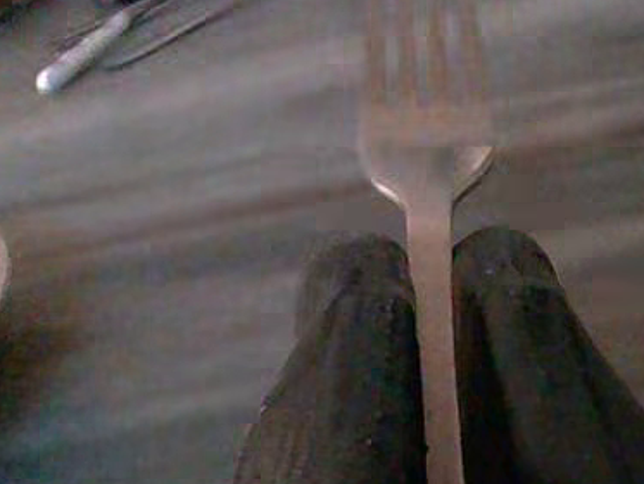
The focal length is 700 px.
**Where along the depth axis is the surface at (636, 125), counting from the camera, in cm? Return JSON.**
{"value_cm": 19.3}

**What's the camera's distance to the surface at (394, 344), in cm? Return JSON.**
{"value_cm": 7.1}

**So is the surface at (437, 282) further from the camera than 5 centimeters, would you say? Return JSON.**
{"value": true}

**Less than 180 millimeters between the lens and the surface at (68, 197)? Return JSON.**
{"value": false}

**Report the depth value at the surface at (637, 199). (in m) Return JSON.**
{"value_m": 0.169}

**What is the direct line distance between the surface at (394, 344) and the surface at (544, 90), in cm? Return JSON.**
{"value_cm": 17.6}

